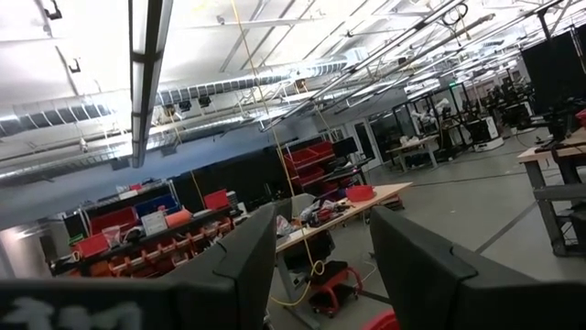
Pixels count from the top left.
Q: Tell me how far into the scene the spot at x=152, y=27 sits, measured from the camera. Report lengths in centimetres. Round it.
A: 160 centimetres
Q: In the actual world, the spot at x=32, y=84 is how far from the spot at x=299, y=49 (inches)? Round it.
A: 131 inches
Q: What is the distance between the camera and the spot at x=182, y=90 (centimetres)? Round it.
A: 393 centimetres
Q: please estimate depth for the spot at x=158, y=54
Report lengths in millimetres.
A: 1885 millimetres
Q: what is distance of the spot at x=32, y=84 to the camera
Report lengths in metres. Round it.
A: 3.02 metres
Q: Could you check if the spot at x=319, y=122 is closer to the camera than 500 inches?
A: yes
